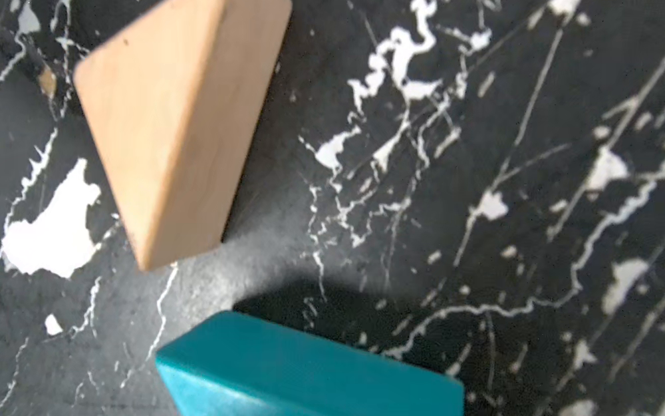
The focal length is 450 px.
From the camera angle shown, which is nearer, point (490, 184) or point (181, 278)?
point (490, 184)

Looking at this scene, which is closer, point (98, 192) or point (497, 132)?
point (497, 132)

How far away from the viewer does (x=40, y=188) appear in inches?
5.11

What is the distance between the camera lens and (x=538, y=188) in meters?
0.092

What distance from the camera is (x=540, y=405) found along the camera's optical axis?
9.5 cm

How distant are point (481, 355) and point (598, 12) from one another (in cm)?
6.9

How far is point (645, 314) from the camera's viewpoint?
8.8 centimetres

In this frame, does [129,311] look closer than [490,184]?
No

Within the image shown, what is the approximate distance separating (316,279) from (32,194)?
0.297ft

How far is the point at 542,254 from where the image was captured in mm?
92

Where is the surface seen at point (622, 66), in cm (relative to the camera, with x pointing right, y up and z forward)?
(5.6, 2.6, 8.6)

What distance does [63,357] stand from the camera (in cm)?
13.2

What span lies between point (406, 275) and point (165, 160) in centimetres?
5.6

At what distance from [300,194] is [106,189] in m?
0.057

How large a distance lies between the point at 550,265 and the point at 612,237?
13 millimetres

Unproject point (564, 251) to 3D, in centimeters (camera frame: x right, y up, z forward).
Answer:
(4.7, -0.8, 9.1)

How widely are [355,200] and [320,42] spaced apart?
3.5 cm

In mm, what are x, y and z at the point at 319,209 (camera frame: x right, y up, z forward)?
(-3, 0, 105)

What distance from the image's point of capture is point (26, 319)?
13.5 centimetres

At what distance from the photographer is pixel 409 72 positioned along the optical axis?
9.7 cm

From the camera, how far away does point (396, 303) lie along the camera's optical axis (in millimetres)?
102
